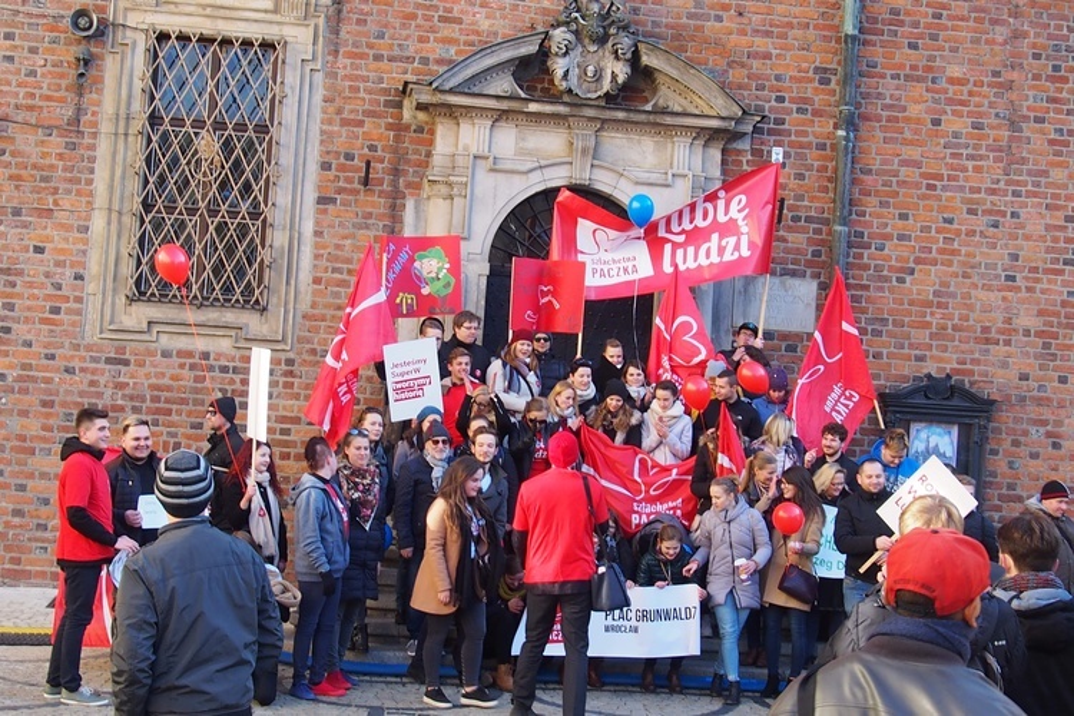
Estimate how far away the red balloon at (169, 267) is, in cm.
1046.9
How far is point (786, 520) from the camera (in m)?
9.430
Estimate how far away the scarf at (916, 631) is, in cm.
362.5
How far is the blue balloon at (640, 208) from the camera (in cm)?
1143.8
